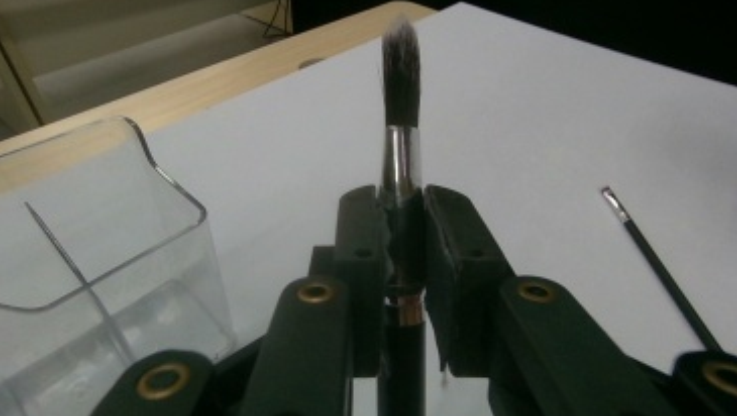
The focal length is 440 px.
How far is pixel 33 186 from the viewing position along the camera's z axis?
15.6 centimetres

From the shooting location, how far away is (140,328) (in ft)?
0.499

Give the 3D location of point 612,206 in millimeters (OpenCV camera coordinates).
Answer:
(169, -1, 305)

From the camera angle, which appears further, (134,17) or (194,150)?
(134,17)

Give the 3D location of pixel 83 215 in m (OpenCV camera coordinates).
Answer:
(-0.116, 0.003, 0.174)

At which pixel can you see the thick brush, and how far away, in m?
[400, 156], 0.084 m

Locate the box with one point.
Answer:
(73, 287)

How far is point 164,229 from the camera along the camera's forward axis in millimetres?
197

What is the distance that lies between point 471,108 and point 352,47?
190 mm

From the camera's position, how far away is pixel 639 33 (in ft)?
2.773

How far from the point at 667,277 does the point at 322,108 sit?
0.893 feet

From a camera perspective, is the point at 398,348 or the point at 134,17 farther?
the point at 134,17

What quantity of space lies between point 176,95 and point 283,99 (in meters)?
0.113

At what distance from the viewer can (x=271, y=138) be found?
33.3 centimetres

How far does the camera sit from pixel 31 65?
1.148 meters

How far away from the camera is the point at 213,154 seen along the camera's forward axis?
313mm

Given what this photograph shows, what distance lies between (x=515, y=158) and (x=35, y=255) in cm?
30.3

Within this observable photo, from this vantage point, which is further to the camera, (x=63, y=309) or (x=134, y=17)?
(x=134, y=17)

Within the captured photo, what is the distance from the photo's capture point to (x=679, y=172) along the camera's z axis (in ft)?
1.115
